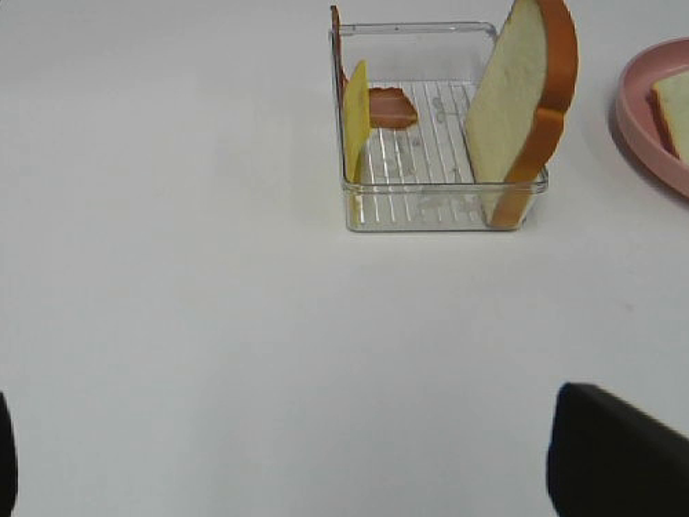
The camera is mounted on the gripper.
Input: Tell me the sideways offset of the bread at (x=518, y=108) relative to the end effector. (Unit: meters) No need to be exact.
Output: 0.16m to the right
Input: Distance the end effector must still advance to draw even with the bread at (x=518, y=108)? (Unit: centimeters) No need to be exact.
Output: 34cm
